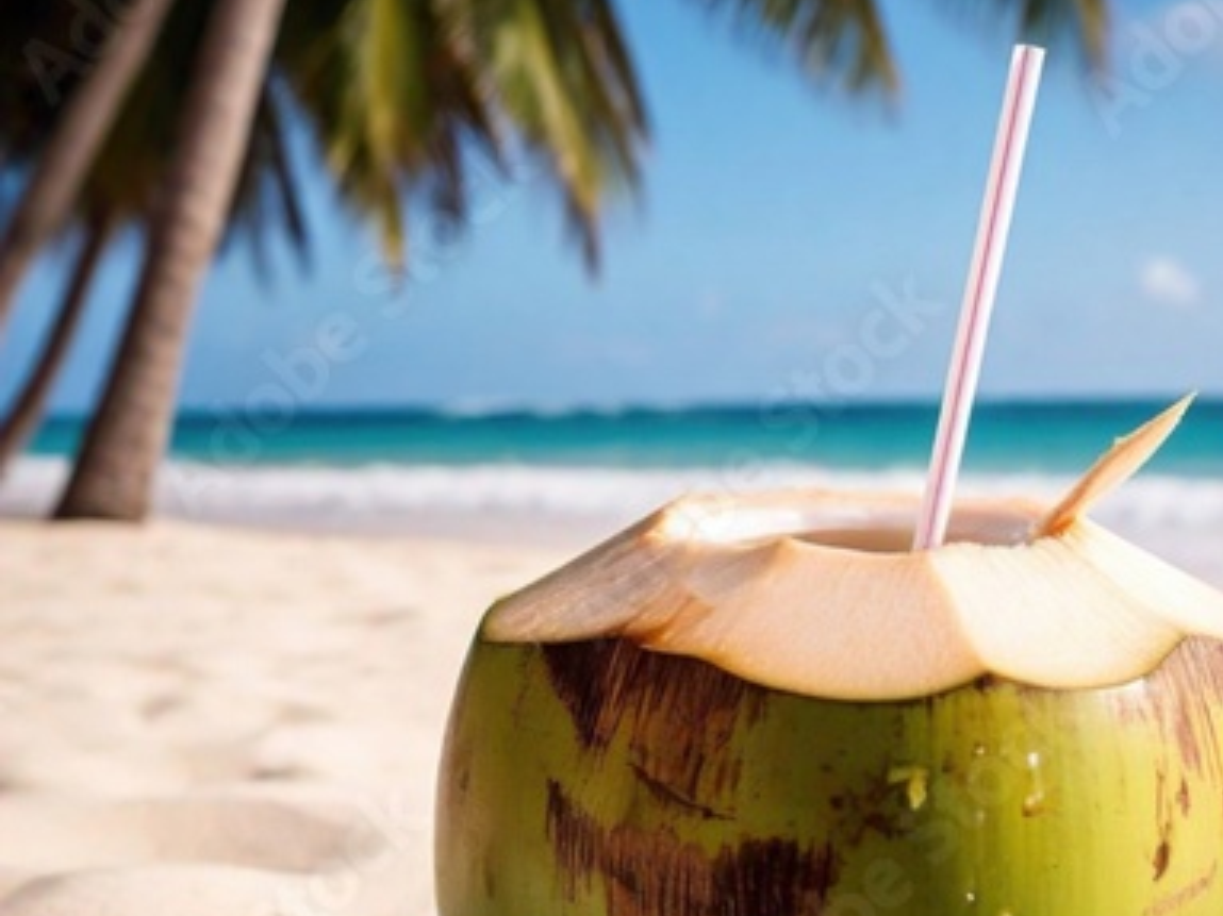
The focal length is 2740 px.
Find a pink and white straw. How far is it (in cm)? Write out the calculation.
Pixel: (978, 295)
Opposite edges: (927, 544), (1029, 52)
Size in the image = √((1029 − 927)² + (544 − 52)²) = 502 px
True size ≈ 10.0 cm
Distance from the camera = focal length × true size / size in the image = 2740 × 10.0 / 502 = 54.6 cm
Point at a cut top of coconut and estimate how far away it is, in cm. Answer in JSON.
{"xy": [876, 595], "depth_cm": 52.7}
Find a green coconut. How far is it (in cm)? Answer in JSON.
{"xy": [873, 863], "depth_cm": 50.2}
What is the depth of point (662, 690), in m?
0.52
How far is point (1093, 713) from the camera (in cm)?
50.9
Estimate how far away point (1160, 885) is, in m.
0.51
